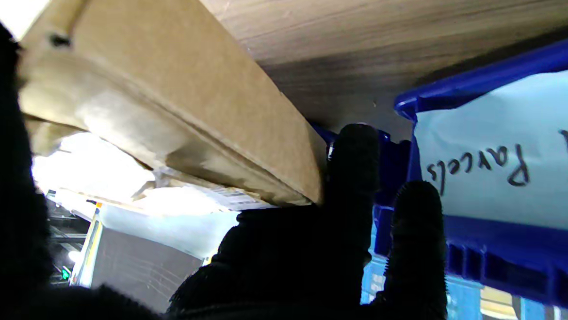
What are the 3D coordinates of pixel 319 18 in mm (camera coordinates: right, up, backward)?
(23, 92, -174)

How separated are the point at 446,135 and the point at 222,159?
0.609 feet

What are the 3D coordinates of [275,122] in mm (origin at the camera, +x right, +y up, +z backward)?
(-3, 13, -90)

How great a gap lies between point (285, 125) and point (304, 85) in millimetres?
186

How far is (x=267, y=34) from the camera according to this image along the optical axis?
0.200m

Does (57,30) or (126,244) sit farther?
(126,244)

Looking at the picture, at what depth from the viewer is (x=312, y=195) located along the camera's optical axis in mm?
104

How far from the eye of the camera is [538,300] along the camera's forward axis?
0.136m

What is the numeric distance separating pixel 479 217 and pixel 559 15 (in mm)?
116

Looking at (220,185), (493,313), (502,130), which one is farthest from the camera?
(493,313)

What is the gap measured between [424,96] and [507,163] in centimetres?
7.1

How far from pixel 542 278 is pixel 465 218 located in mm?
41

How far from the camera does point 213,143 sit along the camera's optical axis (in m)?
0.066

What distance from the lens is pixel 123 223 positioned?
85.9 cm

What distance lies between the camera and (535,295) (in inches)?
5.39

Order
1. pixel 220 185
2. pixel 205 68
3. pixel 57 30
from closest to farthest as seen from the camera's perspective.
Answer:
1. pixel 57 30
2. pixel 205 68
3. pixel 220 185

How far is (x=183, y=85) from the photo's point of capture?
58mm

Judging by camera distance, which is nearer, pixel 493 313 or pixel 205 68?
pixel 205 68

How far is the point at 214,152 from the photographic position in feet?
0.228

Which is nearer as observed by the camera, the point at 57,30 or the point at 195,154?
the point at 57,30

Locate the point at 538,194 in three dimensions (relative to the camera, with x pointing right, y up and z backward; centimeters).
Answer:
(13.8, -1.9, -15.3)

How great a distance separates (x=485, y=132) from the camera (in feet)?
0.591

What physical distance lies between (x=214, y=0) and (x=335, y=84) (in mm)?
129
